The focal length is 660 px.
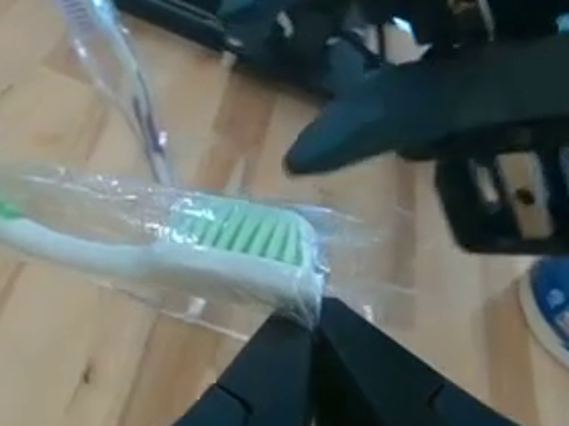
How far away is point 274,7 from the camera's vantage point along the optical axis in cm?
12.6

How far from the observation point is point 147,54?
1.716 ft

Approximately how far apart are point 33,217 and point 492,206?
15.4 cm

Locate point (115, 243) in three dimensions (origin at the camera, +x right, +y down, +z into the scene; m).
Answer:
(-0.029, 0.005, 0.112)

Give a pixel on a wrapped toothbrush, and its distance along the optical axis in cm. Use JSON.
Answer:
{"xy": [107, 227], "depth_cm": 11.5}

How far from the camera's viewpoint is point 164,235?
0.109 m

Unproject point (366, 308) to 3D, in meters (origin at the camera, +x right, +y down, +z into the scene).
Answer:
(0.053, 0.062, 0.436)

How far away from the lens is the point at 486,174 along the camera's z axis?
0.214m

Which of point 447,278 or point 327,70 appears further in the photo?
point 327,70

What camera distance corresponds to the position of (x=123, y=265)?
0.108m

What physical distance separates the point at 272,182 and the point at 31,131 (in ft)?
0.557

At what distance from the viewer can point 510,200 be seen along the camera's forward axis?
0.207 metres

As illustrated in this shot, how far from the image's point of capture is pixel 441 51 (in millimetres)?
189

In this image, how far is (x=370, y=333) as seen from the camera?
3.57 inches

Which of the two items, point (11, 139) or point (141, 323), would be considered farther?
point (11, 139)

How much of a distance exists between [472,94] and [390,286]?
1.022 feet

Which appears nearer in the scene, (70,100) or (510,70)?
(510,70)

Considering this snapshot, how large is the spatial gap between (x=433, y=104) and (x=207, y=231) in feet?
0.231
